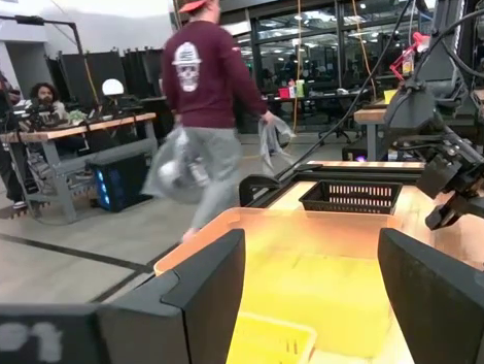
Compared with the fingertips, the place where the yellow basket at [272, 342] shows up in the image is lower.
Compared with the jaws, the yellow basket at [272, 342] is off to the left.
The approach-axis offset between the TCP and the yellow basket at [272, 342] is 12.4 cm.
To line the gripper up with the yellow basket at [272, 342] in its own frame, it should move 2.1 cm left and 16.6 cm down.
